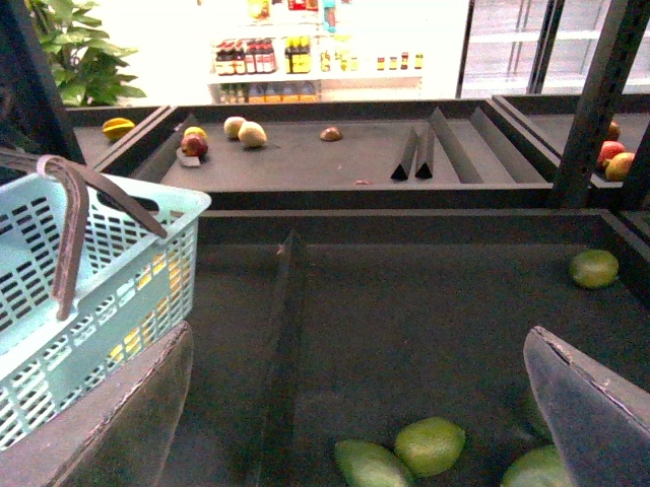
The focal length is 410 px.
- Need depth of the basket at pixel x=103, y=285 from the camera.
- Around 372 mm
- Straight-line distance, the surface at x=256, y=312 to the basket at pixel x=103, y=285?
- Around 341 mm
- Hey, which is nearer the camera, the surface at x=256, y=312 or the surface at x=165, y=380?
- The surface at x=165, y=380
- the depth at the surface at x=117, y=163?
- Around 1183 mm
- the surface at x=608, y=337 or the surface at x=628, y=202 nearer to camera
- The surface at x=608, y=337
